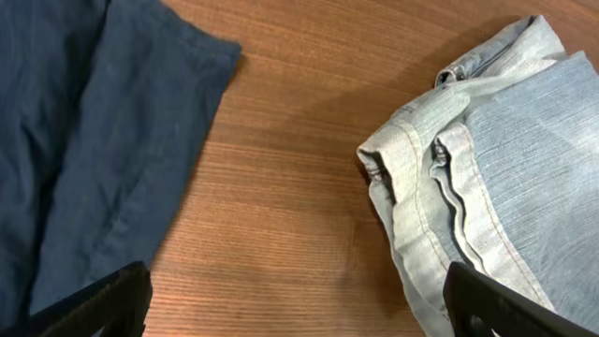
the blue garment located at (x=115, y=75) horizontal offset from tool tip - Left 11.2 cm
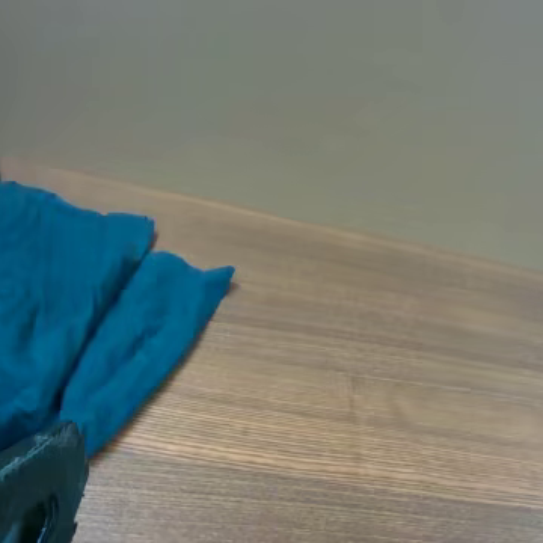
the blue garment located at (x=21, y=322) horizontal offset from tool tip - Left 19.4 cm
